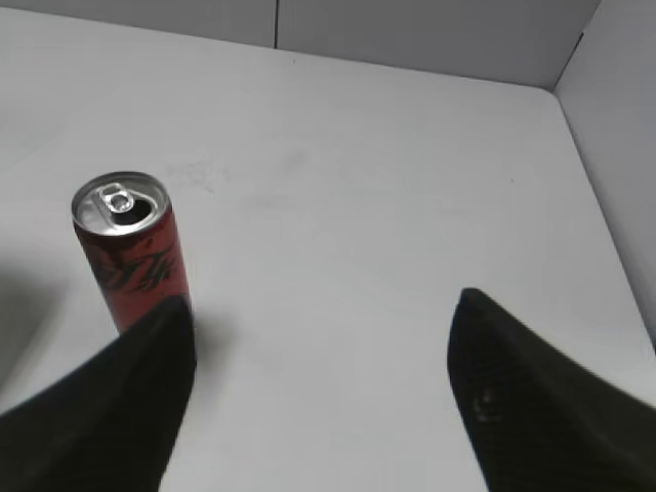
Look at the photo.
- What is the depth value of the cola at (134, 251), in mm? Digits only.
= 277
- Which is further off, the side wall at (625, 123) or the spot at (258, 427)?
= side wall at (625, 123)
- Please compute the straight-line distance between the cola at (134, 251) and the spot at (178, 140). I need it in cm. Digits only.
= 28.2
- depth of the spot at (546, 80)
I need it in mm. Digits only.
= 686
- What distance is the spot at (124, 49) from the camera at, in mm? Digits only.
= 650
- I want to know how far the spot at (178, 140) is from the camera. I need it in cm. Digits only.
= 53.4
